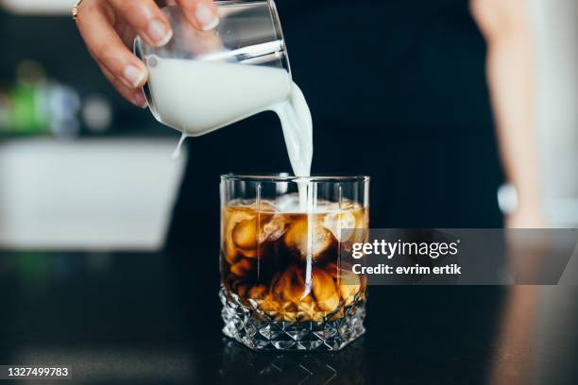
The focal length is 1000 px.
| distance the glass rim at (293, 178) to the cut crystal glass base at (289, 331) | 8.4 cm |
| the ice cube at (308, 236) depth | 55.1 cm |
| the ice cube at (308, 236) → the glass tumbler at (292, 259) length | 1.6 cm |
